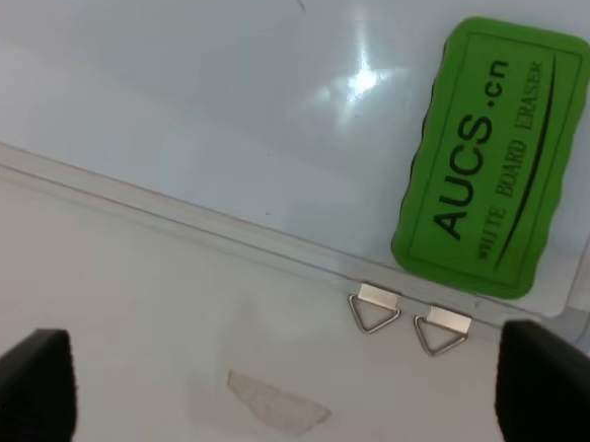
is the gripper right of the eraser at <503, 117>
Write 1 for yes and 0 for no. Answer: 0
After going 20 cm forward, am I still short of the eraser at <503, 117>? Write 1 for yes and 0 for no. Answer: 0
